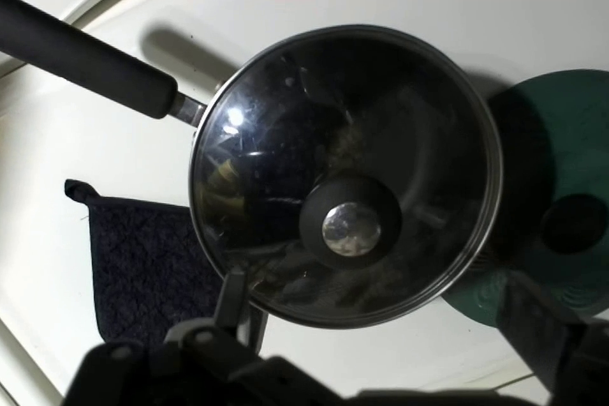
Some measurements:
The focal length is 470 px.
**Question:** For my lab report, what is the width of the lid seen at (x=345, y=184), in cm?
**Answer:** 18.2 centimetres.

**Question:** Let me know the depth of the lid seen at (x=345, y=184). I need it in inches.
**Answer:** 9.0 inches.

